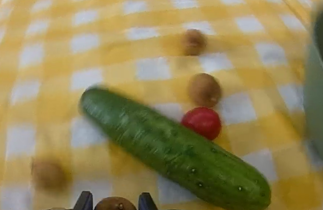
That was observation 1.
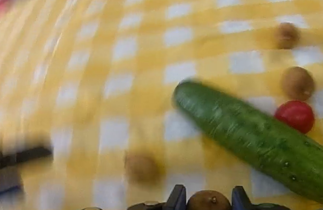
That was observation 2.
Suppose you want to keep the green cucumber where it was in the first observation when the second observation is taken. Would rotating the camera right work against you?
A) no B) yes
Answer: A
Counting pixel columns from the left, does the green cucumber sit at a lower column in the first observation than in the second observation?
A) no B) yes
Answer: B
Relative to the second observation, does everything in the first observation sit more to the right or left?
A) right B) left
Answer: B
